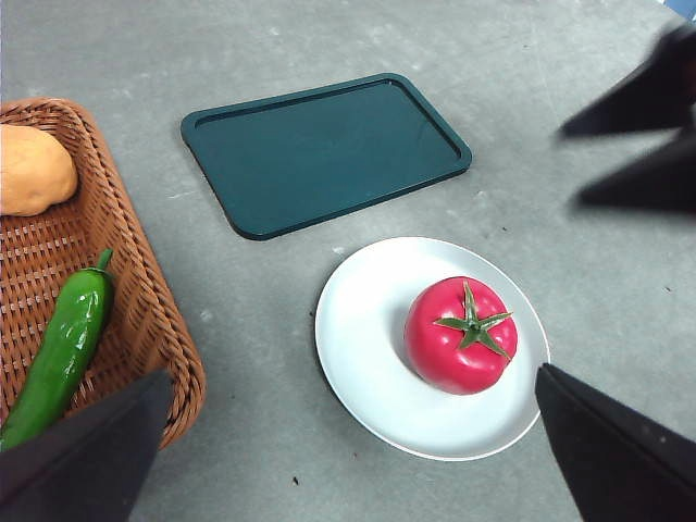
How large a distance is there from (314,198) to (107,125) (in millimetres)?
207

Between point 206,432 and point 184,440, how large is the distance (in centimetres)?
1.4

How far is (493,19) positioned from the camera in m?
0.715

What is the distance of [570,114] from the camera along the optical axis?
0.615 metres

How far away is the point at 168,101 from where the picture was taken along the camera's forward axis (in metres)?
0.497

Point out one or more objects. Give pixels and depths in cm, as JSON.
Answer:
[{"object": "plate", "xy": [364, 326], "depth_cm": 39.0}, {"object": "green pepper", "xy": [60, 348], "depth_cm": 30.3}]

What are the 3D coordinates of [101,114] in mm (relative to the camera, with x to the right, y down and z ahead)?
(-241, -139, 470)

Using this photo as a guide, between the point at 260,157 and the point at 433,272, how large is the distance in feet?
0.647

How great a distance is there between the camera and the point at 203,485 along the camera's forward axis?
0.311 m

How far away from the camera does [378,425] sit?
0.345 metres

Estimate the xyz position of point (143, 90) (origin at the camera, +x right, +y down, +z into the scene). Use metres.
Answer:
(-0.214, -0.172, 0.499)

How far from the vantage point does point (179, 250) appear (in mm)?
403

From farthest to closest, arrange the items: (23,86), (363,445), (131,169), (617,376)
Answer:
(23,86)
(131,169)
(617,376)
(363,445)

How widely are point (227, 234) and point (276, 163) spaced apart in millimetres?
93

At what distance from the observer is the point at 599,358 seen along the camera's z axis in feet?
1.377

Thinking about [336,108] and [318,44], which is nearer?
[336,108]

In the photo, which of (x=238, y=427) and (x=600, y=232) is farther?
(x=600, y=232)

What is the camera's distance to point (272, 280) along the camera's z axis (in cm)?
40.3
